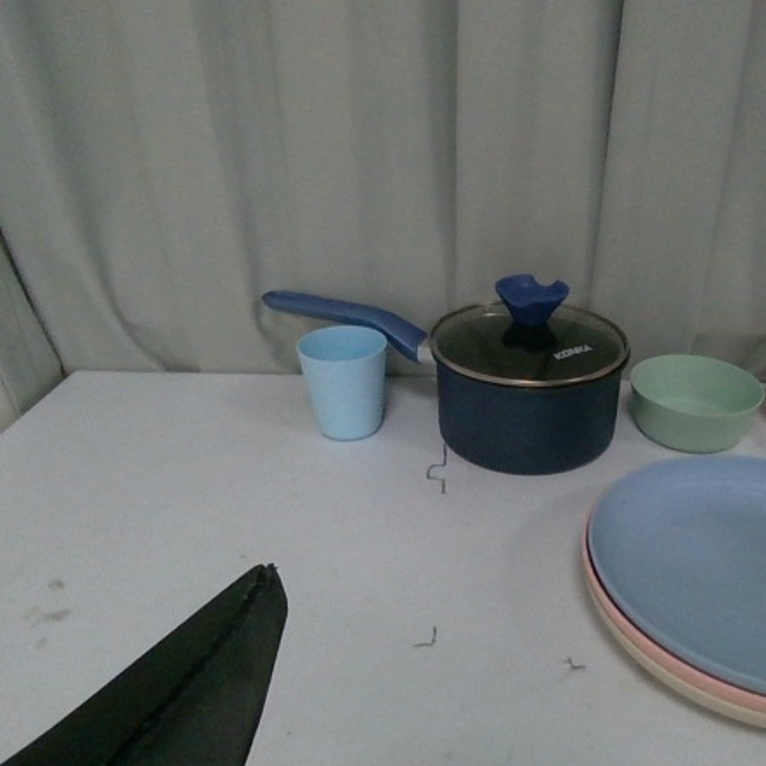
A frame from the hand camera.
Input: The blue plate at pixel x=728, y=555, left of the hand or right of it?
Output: right
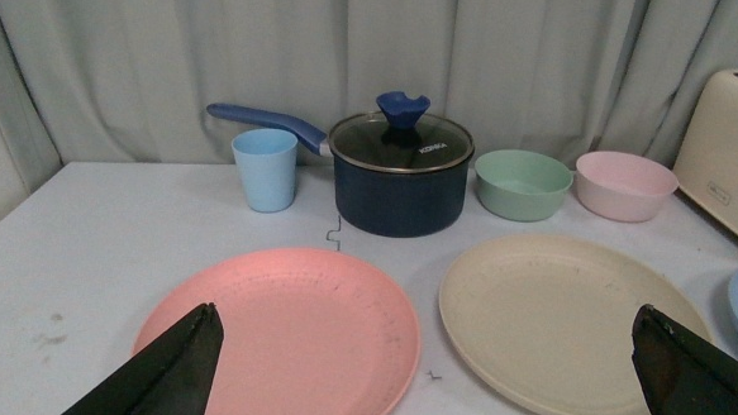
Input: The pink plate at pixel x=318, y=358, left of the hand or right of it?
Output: left
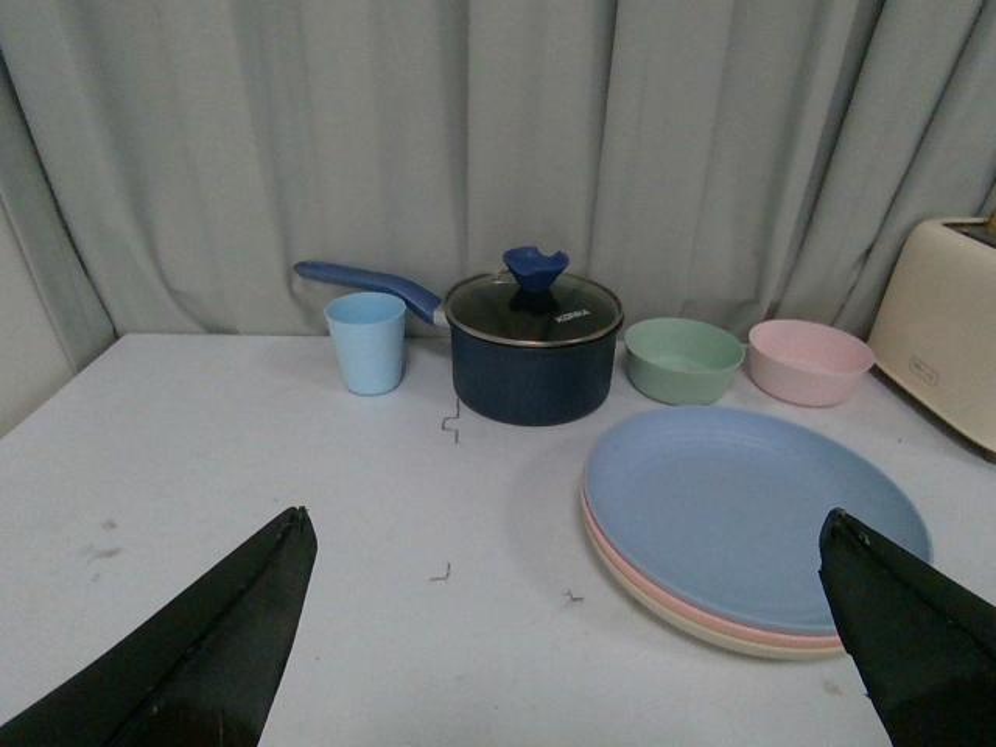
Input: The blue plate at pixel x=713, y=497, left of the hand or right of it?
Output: right
